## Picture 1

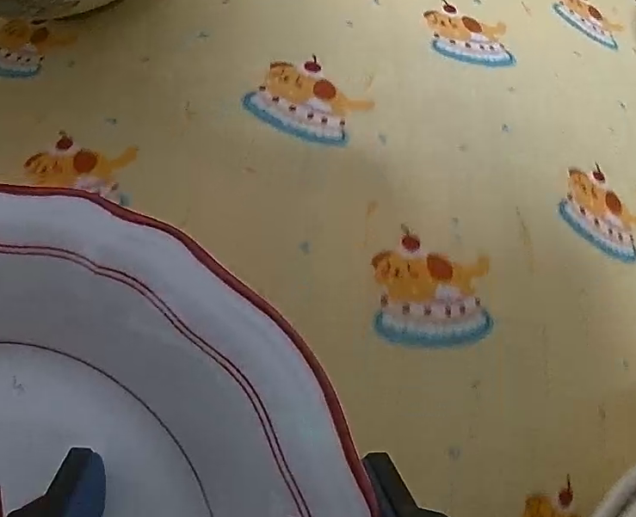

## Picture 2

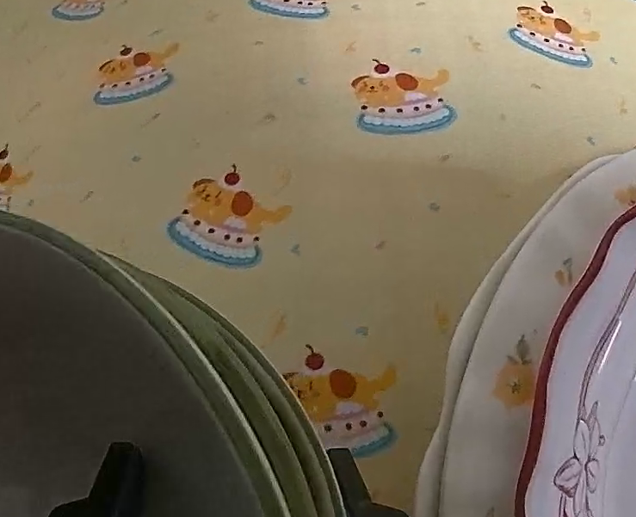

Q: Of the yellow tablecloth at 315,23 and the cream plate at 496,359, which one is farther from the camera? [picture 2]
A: The yellow tablecloth.
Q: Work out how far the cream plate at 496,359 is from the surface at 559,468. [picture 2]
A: 3.1 centimeters.
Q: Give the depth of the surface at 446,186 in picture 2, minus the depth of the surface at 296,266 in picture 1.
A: 3.0 centimeters.
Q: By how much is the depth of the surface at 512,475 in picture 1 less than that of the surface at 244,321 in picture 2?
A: 3.5 centimeters.
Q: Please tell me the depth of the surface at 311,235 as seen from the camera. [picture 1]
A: 15.7 centimeters.
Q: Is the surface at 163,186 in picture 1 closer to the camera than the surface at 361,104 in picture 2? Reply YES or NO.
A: YES.
